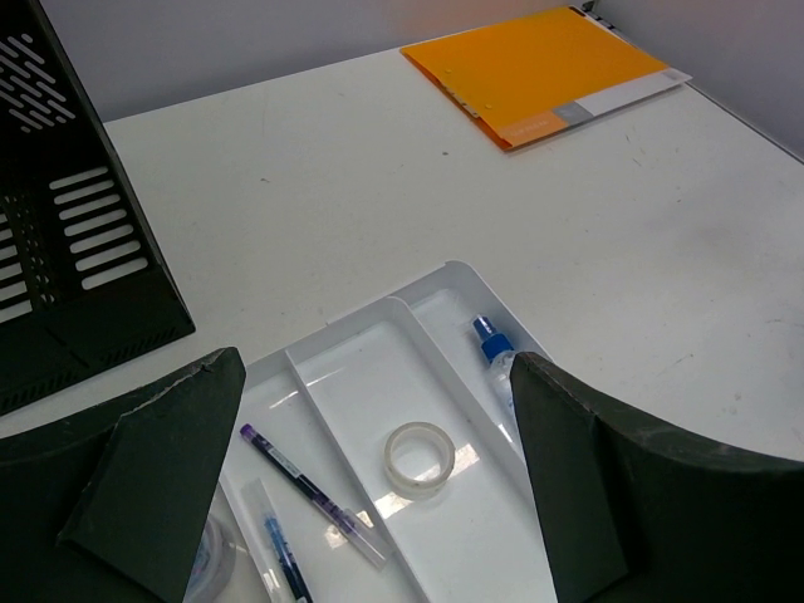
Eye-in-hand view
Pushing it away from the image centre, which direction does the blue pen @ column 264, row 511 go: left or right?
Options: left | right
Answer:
left
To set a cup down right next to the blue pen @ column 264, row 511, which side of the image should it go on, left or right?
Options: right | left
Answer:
left
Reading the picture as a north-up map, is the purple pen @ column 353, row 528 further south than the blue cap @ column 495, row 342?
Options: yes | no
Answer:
yes
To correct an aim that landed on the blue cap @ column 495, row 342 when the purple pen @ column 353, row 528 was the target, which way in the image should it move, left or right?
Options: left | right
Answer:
left
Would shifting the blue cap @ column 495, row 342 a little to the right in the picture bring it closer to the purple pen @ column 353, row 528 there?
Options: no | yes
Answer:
no
